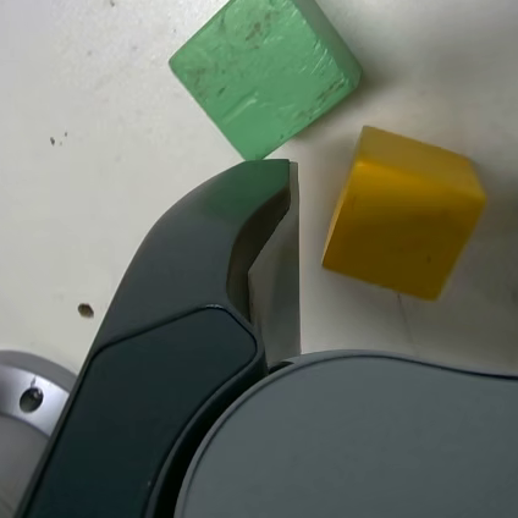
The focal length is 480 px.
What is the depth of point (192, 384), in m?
0.065
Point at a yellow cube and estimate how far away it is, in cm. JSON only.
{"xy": [402, 230], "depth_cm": 14.2}
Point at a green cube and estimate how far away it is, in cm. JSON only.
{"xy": [264, 61], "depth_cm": 14.0}
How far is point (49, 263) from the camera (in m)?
0.234
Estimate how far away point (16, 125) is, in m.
0.203
